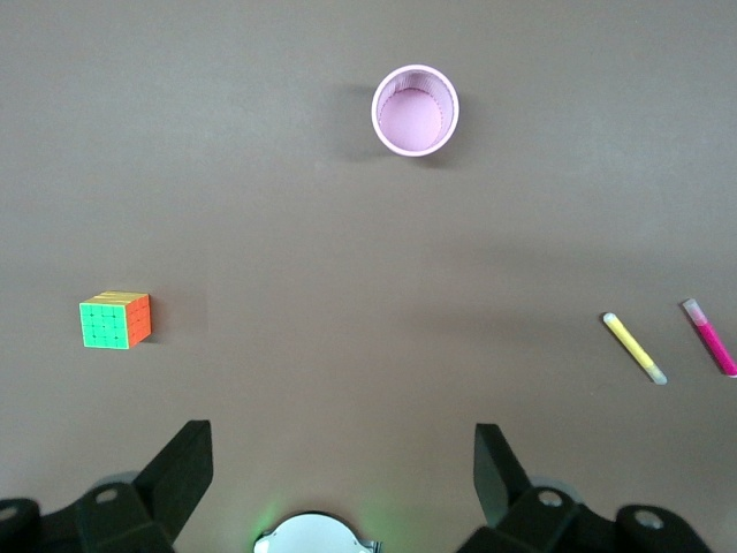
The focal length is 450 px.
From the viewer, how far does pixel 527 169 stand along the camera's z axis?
22.11 inches

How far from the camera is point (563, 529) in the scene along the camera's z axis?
9.5cm

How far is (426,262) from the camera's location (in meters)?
0.593

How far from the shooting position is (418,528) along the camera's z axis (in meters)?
0.692

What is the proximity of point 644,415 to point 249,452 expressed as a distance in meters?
0.581

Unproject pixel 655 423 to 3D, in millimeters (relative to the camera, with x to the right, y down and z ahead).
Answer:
(411, 205, 640)

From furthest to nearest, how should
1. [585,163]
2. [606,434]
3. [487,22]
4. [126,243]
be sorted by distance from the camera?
1. [606,434]
2. [126,243]
3. [585,163]
4. [487,22]

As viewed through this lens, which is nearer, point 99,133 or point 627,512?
point 627,512

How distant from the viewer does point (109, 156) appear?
1.868 feet

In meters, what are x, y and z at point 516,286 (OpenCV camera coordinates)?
(0.194, 0.006, 0.598)

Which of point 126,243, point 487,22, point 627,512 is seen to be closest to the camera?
point 627,512

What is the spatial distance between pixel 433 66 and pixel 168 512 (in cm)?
54.1

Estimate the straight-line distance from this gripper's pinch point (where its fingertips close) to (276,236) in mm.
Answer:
457

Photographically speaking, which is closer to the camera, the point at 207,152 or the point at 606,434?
the point at 207,152

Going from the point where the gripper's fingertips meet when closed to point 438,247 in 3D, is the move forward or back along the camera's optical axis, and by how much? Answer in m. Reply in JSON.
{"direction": "forward", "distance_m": 0.423}

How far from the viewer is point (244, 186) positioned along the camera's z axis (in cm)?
57.5

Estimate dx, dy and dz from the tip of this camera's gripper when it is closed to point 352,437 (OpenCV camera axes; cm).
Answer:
(-1.8, 16.7, 49.3)

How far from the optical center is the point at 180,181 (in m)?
0.575

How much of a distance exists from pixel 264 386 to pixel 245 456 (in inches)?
4.79

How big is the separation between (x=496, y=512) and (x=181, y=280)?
1.875ft

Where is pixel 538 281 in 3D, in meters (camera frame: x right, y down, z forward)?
(0.223, 0.000, 0.596)

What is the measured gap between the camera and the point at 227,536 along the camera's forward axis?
704 mm

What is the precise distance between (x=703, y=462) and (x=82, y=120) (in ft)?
3.218

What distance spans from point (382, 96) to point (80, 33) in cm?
38.2

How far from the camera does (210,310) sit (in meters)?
0.616

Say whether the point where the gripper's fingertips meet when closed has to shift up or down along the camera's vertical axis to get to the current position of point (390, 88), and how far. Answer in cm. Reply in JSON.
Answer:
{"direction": "up", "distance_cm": 27.5}

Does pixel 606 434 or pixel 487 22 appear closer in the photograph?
pixel 487 22
